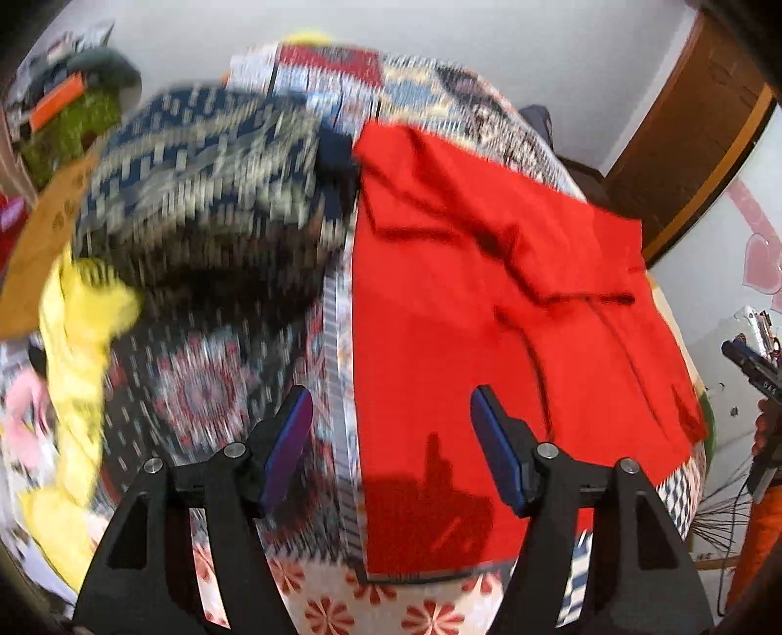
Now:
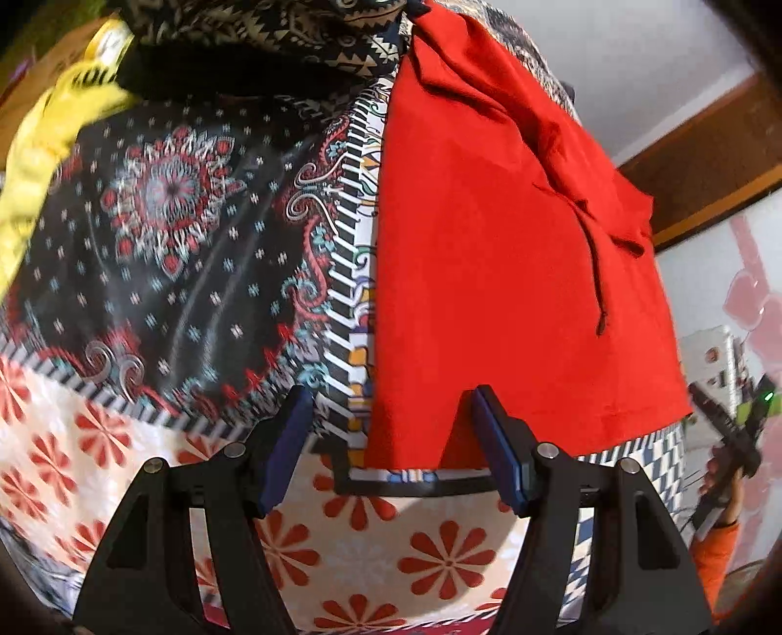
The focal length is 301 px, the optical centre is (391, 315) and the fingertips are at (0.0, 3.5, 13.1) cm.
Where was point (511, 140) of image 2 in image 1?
[471, 262]
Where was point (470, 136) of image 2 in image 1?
[430, 278]
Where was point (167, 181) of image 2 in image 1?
[199, 387]
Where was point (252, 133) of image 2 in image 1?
[250, 324]
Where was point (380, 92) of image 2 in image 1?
[342, 260]
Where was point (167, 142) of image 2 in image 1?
[187, 350]
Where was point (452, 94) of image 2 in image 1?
[407, 233]
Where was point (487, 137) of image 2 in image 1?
[446, 270]
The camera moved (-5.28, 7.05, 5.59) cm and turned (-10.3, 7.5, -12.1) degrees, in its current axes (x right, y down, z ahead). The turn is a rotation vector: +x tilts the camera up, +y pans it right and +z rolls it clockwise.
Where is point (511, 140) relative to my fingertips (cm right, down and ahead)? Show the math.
Match in image 1: (471, 262)
Lens distortion: too large to triangulate
Depth by eye ≈ 21.8 cm
Right of the camera ≈ 10.6 cm
Down from the camera ≈ -15.4 cm
Offset = (right, down, depth) - fingertips = (10.6, -15.4, 21.8) - (0.0, 3.5, 13.1) = (10.6, -18.9, 8.7) cm
Between the fingers? no
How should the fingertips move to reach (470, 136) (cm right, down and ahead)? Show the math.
Match in image 1: (430, 278)
Lens distortion: too large to triangulate
Depth by eye ≈ 19.6 cm
Right of the camera ≈ 6.1 cm
Down from the camera ≈ -13.7 cm
Offset = (right, down, depth) - fingertips = (6.1, -13.7, 19.6) - (0.0, 3.5, 13.1) = (6.1, -17.2, 6.5) cm
Between the fingers? no
